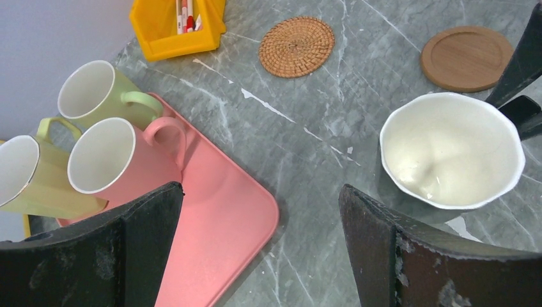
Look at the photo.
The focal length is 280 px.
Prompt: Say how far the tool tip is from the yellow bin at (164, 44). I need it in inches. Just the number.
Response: 14.0

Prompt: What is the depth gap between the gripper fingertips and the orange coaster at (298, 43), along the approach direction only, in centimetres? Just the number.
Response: 28.6

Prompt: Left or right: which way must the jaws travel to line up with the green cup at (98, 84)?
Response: left

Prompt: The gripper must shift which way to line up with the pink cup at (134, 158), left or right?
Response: left

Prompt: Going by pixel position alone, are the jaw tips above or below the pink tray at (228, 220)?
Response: above

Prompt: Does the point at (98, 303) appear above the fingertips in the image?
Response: no

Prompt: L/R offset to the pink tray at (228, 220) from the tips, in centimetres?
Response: left: 4.3

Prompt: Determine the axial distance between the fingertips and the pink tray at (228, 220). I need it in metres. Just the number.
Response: 0.062

